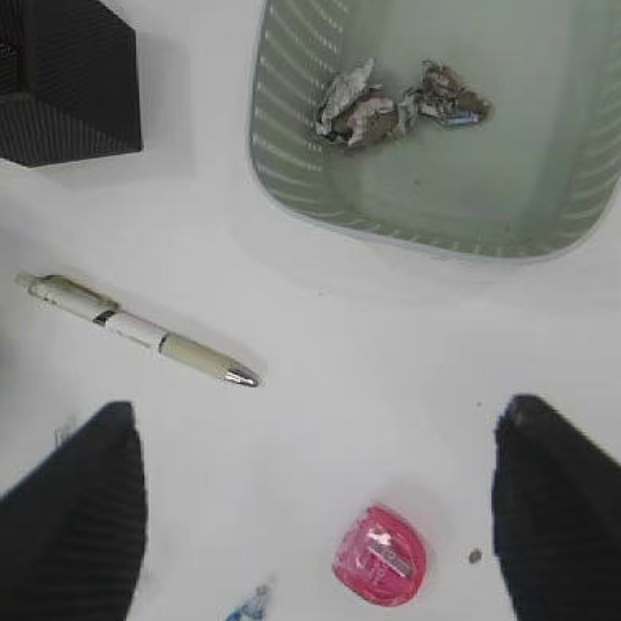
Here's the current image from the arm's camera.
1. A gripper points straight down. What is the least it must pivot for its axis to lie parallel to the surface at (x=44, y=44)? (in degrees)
1°
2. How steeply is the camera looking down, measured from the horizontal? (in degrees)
76°
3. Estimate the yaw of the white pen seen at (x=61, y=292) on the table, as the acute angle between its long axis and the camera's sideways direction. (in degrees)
23°
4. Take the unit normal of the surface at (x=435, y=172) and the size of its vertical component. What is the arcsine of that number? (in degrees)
89°
